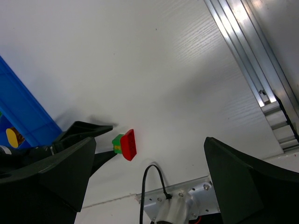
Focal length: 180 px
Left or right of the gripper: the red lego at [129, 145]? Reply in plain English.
Left for the red lego at [129, 145].
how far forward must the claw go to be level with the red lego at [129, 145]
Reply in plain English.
Roughly 126 mm ahead of the tips.
